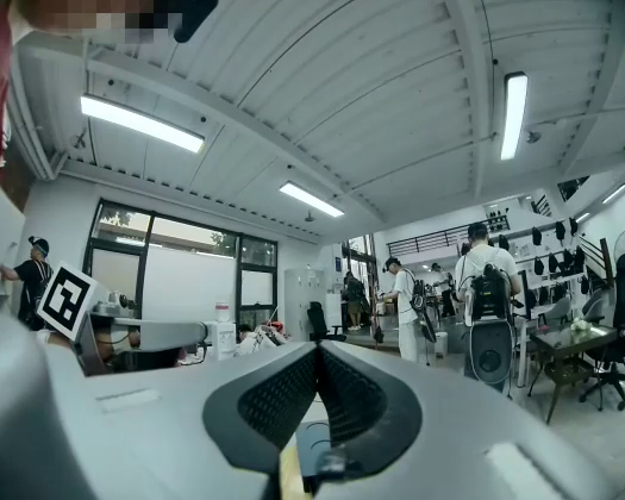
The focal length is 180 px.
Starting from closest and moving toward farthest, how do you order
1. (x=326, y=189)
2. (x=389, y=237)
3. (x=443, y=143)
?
(x=443, y=143)
(x=326, y=189)
(x=389, y=237)

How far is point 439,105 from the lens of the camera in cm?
119.9

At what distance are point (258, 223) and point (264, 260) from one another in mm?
802

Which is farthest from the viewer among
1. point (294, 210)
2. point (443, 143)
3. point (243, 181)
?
point (294, 210)

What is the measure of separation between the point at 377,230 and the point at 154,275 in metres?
4.176

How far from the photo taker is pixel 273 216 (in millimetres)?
3502

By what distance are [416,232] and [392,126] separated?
4453 mm

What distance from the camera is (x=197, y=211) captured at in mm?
2841

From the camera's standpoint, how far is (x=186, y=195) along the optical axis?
8.201ft

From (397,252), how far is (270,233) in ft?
13.144

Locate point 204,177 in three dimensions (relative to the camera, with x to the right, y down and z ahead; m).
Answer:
(-1.500, -0.999, 2.188)

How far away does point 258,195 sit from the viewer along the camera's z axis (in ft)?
9.081

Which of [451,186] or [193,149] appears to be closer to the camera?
[193,149]

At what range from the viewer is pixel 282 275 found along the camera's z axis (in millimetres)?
3850

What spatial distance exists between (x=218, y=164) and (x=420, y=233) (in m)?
5.515

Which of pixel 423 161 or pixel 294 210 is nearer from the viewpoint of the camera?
pixel 423 161

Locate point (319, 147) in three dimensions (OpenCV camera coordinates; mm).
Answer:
(76, -1156, 1859)

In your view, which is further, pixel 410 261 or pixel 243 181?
pixel 410 261

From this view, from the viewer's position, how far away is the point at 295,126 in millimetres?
1578

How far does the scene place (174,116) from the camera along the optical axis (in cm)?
122.5

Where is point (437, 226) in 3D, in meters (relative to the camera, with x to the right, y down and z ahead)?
(3.792, -0.718, 4.778)

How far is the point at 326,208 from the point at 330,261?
8.788 feet

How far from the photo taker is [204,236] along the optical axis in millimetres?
2976
